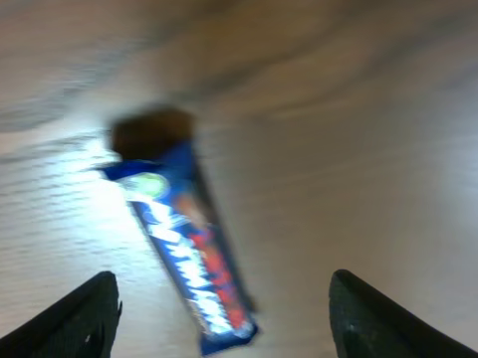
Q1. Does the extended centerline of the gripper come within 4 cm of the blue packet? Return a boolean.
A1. true

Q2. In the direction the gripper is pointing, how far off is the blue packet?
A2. 4.3 cm

